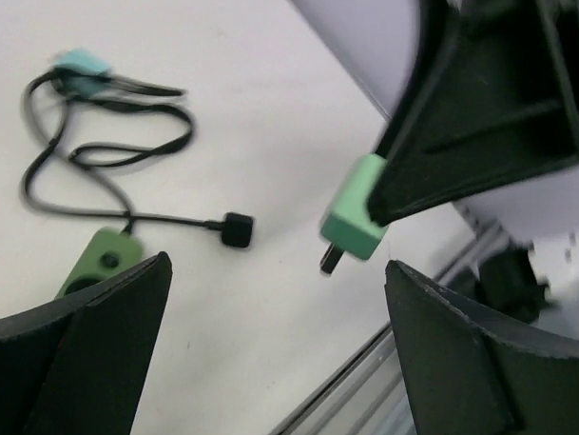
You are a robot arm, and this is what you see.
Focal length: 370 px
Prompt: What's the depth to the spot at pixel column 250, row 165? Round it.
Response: 51 cm

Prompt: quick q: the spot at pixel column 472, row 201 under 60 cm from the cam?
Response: no

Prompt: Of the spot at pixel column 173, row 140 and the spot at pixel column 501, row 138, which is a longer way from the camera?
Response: the spot at pixel column 173, row 140

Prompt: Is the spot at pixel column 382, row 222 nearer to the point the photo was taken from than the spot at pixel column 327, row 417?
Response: yes

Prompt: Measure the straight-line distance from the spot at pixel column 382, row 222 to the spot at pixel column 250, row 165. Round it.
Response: 37 cm

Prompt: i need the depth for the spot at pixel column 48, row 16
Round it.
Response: 48 cm

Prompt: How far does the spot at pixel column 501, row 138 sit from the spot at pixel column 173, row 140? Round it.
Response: 40 cm

